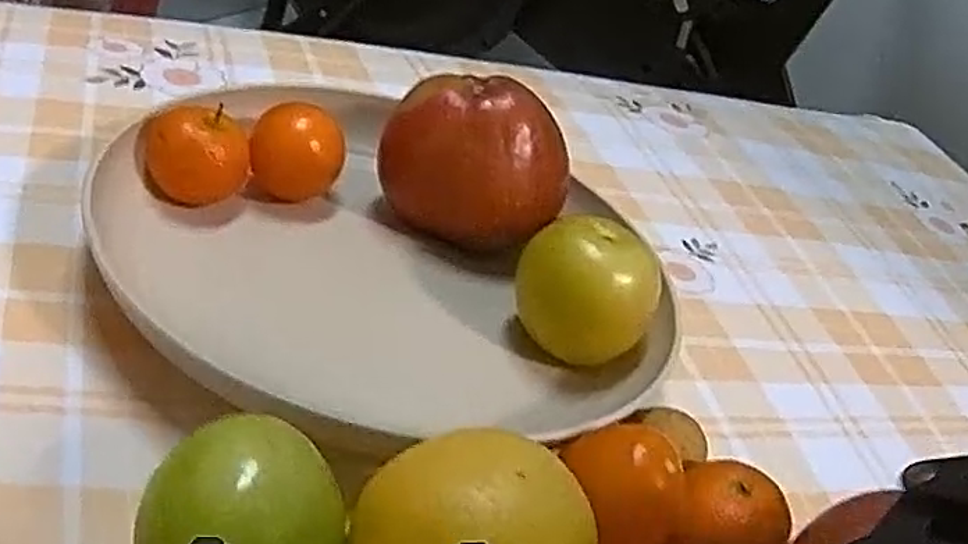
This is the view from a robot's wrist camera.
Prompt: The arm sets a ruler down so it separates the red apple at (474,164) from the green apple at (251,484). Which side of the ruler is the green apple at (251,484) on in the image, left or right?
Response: left

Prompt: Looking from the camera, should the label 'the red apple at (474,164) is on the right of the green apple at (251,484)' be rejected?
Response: no

